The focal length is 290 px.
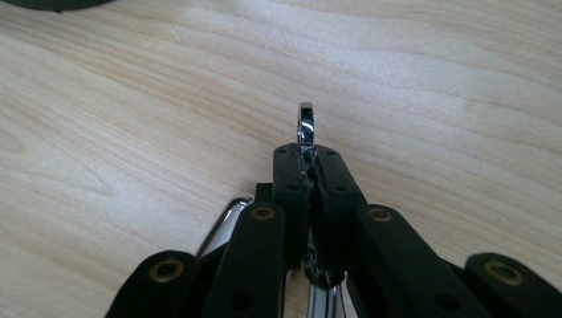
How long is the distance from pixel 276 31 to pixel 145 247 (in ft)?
0.397

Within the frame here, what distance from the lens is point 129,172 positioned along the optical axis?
0.453 feet

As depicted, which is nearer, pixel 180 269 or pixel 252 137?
pixel 180 269

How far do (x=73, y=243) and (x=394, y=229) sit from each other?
0.483 ft

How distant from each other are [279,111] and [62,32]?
111mm

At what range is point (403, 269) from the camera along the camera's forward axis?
5.5 cm

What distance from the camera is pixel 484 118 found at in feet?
0.444

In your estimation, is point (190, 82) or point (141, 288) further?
point (190, 82)

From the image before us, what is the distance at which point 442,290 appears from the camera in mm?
50

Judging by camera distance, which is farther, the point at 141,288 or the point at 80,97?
the point at 80,97

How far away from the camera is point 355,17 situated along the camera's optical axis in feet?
0.447

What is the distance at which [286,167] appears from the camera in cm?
9.1

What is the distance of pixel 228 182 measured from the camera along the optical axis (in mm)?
137

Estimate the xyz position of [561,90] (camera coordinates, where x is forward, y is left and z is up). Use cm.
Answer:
(13.5, -13.2, 3.2)

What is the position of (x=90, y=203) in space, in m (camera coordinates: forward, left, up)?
(0.138, 0.092, -0.022)

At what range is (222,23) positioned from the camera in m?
0.137

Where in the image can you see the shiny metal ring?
(305, 126)

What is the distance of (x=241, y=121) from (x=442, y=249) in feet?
0.370
